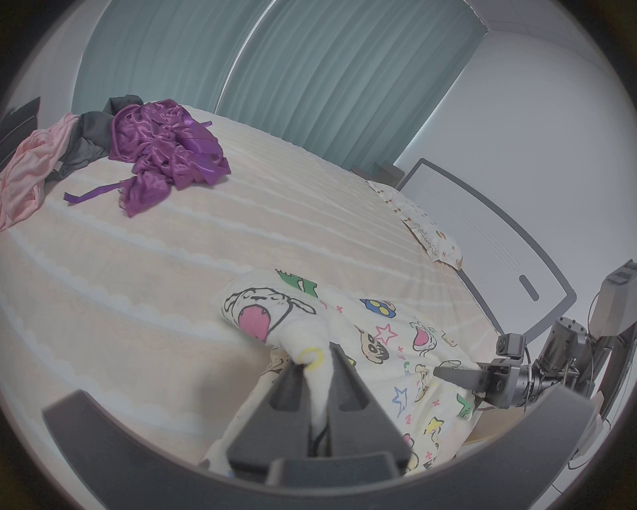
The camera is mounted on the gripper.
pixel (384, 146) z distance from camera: 144.8 cm
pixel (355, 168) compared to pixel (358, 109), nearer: Pixel (358, 109)
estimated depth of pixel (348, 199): 63.2 cm
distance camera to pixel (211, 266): 17.2 cm
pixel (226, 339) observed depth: 12.9 cm
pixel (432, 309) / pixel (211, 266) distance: 45.7 cm
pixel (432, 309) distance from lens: 36.0 cm
